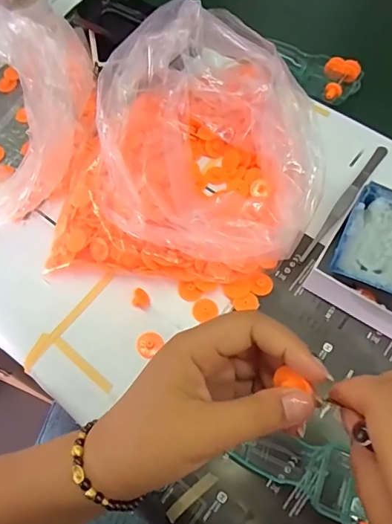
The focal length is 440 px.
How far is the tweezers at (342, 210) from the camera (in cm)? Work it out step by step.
Opposite edges: (383, 147), (303, 261)
True size parallel to the image plane ≈ 13.2 cm
Apparent size = √((383 − 303)² + (261 − 147)²) = 139 px
Depth = focal length × true size ÷ apparent size = 440 × 13.2 ÷ 139 = 41.8 cm
